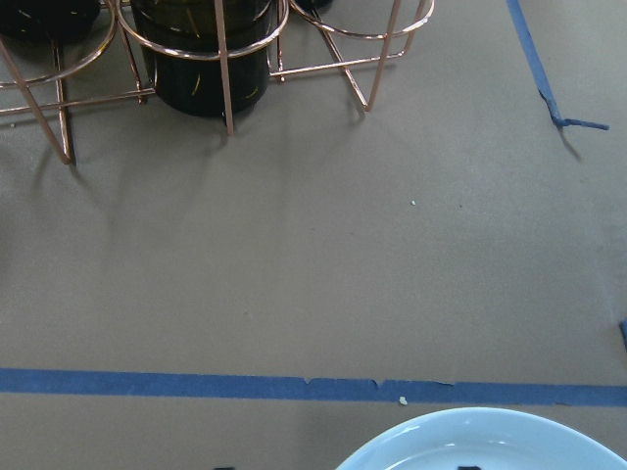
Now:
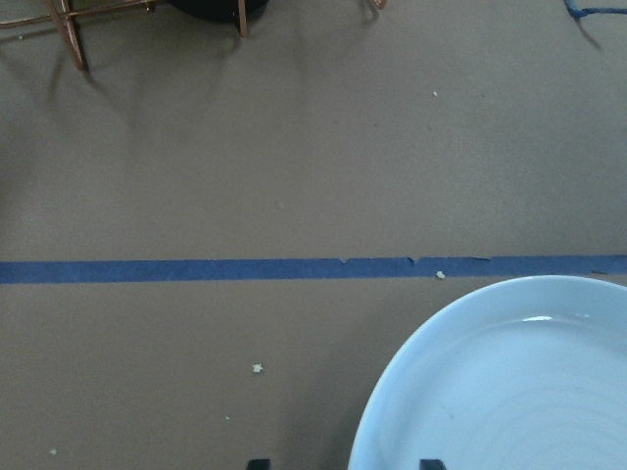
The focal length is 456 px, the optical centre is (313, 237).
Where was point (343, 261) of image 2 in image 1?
[306, 381]
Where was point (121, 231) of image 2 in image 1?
[88, 338]
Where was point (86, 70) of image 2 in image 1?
[73, 163]
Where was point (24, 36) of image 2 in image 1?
[16, 124]
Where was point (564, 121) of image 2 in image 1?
[539, 237]
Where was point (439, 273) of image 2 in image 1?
[402, 399]
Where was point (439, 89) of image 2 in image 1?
[417, 198]
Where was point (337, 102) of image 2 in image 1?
[316, 207]
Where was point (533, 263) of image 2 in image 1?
[497, 391]
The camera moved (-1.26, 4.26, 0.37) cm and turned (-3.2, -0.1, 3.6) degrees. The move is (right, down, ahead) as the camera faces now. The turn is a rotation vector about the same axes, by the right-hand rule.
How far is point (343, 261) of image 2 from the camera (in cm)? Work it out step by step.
In image 1: (306, 381)
Lens distortion: small
Corrected for the turn = (306, 381) rotated by (3.2, 0.1, -3.6) degrees = (315, 354)
Shift in y = 354 - 261 = 93 px
Pixels from centre = 354 - 237 = 117 px
Depth = (focal length · move down - pixels from centre · move ahead) / shift = (456 · 4.26 - 117 · 0.37) / 93 = (1942.56 - 43.29) / 93 = 1899.27 / 93 = 20.4 cm
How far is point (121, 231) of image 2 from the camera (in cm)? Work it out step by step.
In image 1: (88, 338)
Lens distortion: small
Corrected for the turn = (88, 338) rotated by (3.2, 0.1, -3.6) degrees = (97, 325)
Shift in y = 325 - 231 = 94 px
Pixels from centre = 325 - 237 = 88 px
Depth = (focal length · move down - pixels from centre · move ahead) / shift = (456 · 4.26 - 88 · 0.37) / 94 = (1942.56 - 32.56) / 94 = 1910 / 94 = 20.3 cm
